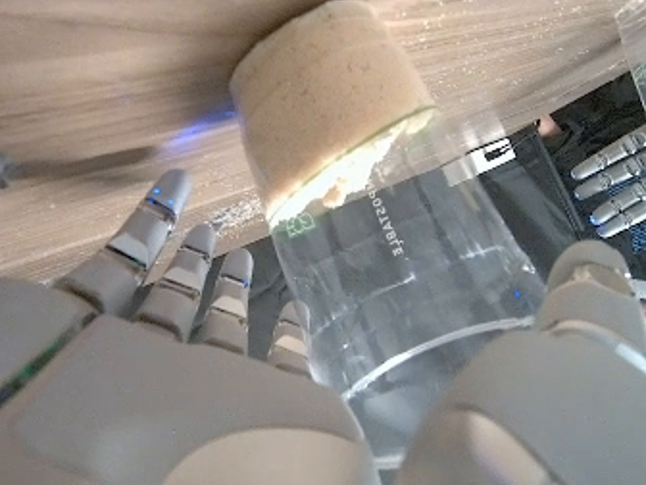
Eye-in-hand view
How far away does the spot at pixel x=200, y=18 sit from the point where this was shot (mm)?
114
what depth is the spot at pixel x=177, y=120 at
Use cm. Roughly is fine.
16
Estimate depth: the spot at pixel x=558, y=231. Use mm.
1111
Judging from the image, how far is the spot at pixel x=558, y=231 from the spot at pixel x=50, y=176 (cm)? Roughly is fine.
117
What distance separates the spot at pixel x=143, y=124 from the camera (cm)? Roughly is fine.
15
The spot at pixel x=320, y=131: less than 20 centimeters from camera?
yes
